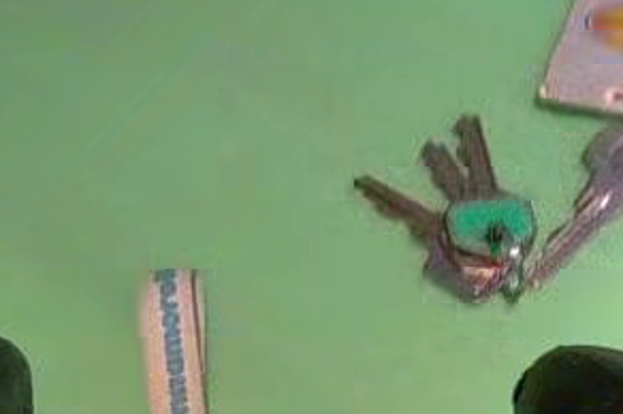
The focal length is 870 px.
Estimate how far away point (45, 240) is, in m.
0.27
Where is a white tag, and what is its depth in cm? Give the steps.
Position in the image: (171, 301)
Edges: (149, 406), (204, 402)
Apparent size = sqrt((204 - 149)^2 + (406 - 402)^2) = 55 px
True size ≈ 1.5 cm
Distance from the camera = focal length * true size / apparent size = 870 * 1.5 / 55 = 23.7 cm
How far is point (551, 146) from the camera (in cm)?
24.1
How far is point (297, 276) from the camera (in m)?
0.24
